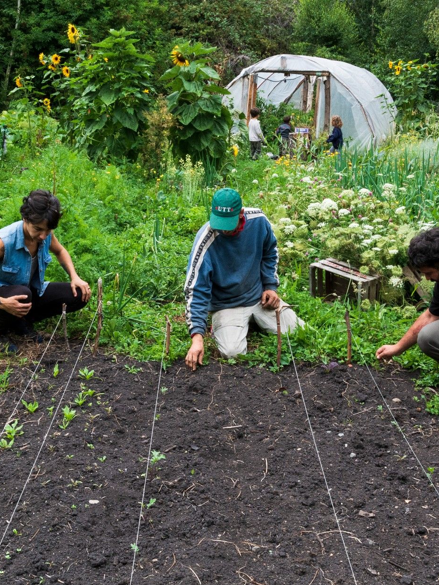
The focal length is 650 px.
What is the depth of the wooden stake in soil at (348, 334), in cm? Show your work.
Endpoints: (347, 310), (349, 365)
Real span ≈ 35.6 cm
Apparent span = √((349 - 347)² + (365 - 310)²) = 55 px
Distance = focal length × real span / apparent span = 650 × 35.6 / 55 = 420.7 cm
